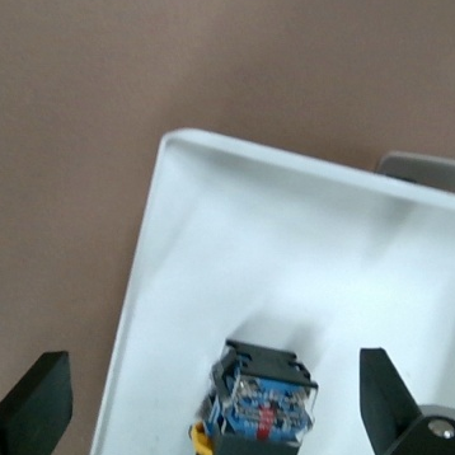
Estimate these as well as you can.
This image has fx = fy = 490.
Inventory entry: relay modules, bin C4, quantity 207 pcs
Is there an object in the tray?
Yes, there is.
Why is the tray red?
The tray is actually white, not red.
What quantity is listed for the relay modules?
The listed quantity is 207 pcs.
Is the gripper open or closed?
The gripper is open.
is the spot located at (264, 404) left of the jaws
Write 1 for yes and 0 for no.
0
